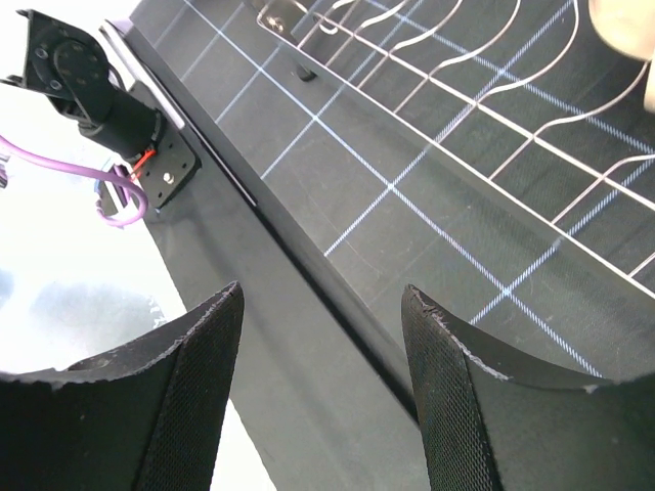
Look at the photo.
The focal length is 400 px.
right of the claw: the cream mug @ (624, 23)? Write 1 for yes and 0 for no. 1
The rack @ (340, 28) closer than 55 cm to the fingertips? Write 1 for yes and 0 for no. 1
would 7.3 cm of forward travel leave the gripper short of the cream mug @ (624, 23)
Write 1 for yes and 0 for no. 1
